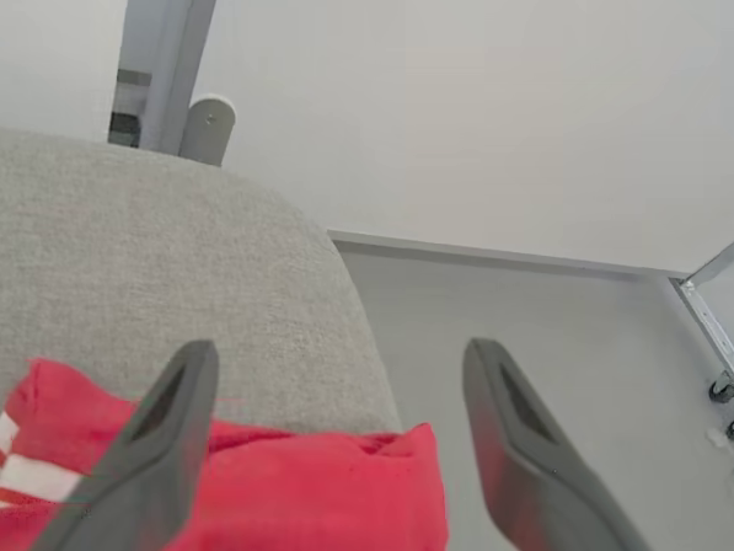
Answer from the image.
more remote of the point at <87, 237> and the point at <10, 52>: the point at <10, 52>
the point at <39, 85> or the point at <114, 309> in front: the point at <114, 309>
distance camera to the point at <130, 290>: 30.9 cm
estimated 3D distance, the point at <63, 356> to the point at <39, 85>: 27.6 cm
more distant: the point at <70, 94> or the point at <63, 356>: the point at <70, 94>
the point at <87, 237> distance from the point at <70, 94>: 20.4 cm
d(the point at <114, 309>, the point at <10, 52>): 25.0 cm
